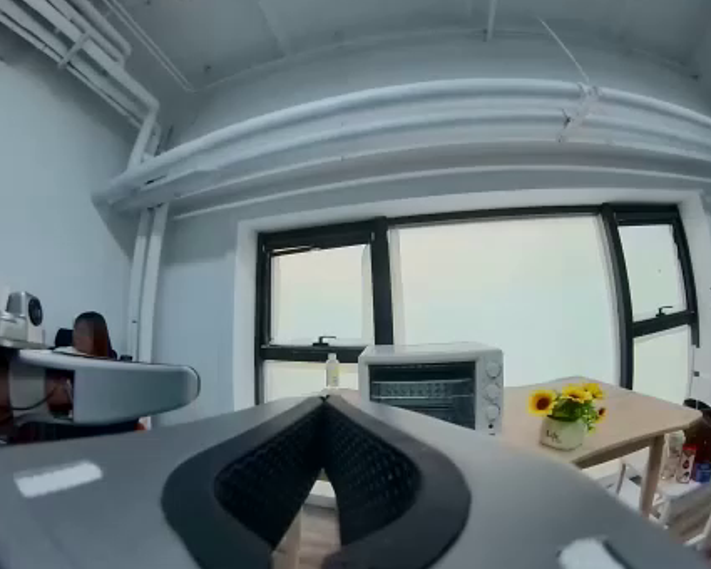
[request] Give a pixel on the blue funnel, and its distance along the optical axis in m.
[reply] This image doesn't seem to have a blue funnel in it.
[request] how far away is the point at <211, 287> from the camera in this shot
Measure in m.
[reply] Estimated at 1.51 m.
[request] Locate a toaster oven with one point.
[reply] <432, 384>
